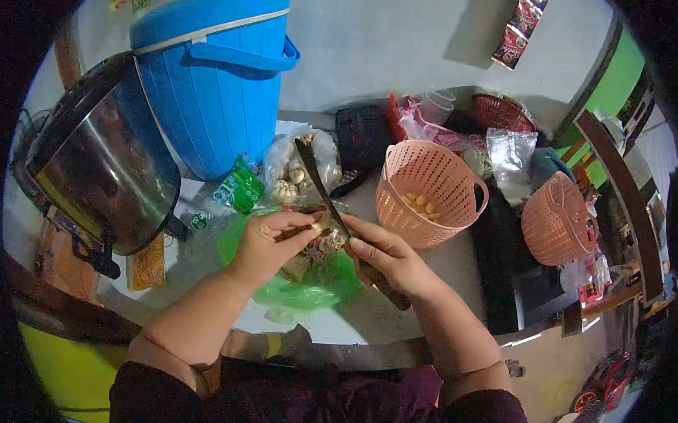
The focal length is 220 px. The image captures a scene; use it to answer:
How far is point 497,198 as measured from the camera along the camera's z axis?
381 mm

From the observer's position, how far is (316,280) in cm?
33.5

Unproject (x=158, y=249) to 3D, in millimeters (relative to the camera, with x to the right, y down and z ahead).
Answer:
(-333, 64, 305)

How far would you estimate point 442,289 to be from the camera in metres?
0.24

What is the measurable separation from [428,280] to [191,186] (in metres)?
0.47

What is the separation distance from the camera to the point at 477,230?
0.39 m

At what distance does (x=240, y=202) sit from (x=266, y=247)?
0.18m

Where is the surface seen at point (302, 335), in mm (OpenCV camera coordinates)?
(-58, 190, 302)

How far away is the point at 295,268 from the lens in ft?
1.06

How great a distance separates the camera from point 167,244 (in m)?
0.33

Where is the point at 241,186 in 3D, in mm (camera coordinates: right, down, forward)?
(-179, -47, 382)

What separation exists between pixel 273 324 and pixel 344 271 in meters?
0.14

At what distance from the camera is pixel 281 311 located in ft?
1.03

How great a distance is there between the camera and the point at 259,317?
12.11 inches

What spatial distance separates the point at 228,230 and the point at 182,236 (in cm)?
9.8

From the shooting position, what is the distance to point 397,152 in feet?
1.27
